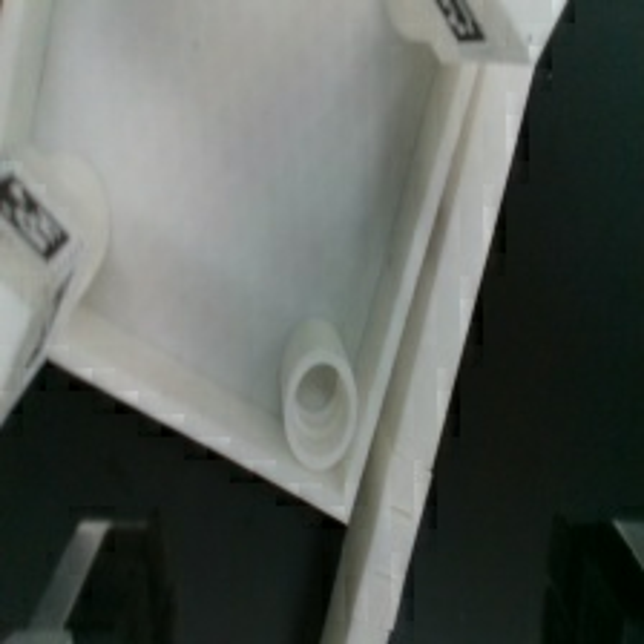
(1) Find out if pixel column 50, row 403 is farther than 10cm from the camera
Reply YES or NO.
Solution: YES.
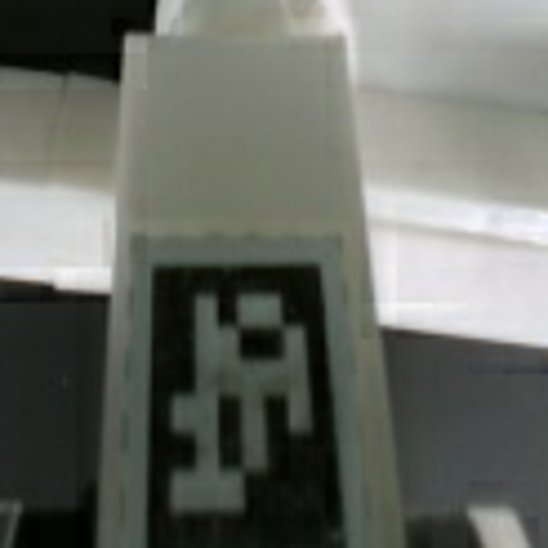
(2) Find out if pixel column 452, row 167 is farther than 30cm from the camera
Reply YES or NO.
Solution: NO.
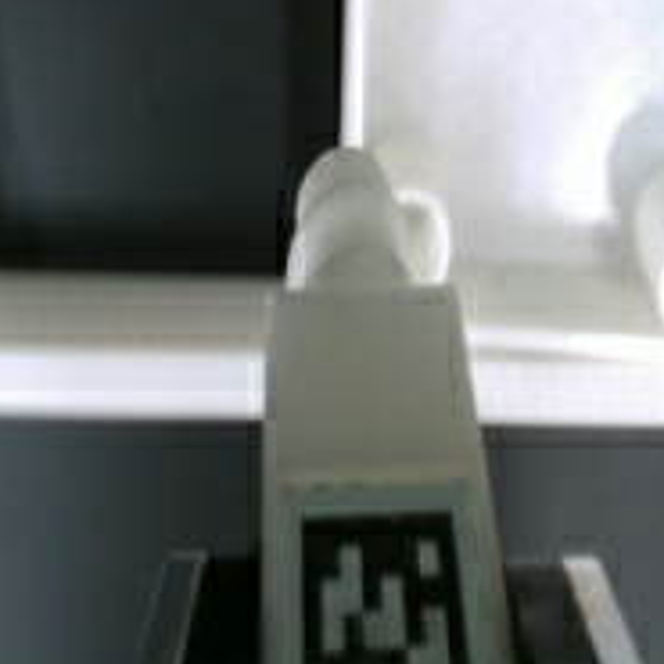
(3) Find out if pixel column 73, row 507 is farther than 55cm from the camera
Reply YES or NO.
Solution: NO.
